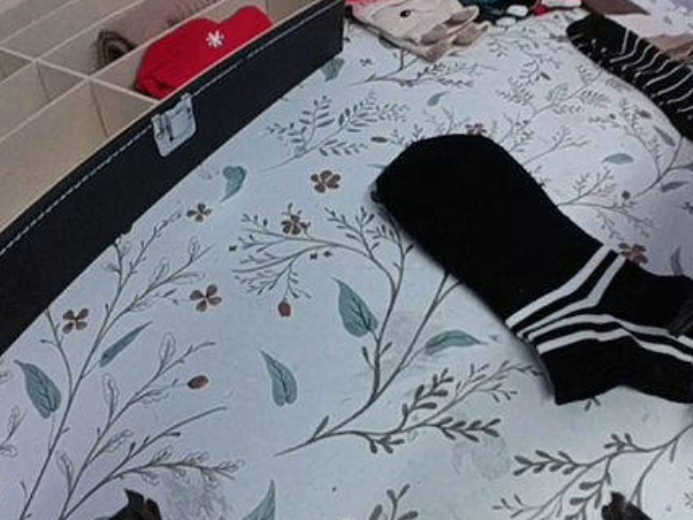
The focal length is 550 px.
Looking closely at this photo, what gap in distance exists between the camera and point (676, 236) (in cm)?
27.3

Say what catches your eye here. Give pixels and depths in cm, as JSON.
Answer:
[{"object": "socks", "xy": [529, 260], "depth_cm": 24.8}, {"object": "striped sock", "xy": [666, 75], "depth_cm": 38.2}]

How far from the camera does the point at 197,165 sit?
11.68 inches

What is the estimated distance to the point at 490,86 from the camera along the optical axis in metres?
0.362

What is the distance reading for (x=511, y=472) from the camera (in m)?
0.190

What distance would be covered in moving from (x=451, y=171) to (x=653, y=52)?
0.931 feet

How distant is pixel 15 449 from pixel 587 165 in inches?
13.18

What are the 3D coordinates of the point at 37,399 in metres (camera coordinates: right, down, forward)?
(-0.131, 0.058, 0.203)

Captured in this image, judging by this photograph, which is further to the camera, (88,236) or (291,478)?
(88,236)

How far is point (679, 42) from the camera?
430mm

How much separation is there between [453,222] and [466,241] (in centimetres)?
1.2

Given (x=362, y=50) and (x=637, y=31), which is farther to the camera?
(x=637, y=31)

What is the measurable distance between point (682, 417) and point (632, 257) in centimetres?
9.3

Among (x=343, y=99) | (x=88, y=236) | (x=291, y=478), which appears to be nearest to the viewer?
(x=291, y=478)

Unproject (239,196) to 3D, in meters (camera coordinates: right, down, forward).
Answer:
(-0.056, -0.033, 0.283)

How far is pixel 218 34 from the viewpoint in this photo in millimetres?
298

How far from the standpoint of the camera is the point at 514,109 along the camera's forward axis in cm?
34.5

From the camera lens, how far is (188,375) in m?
0.215
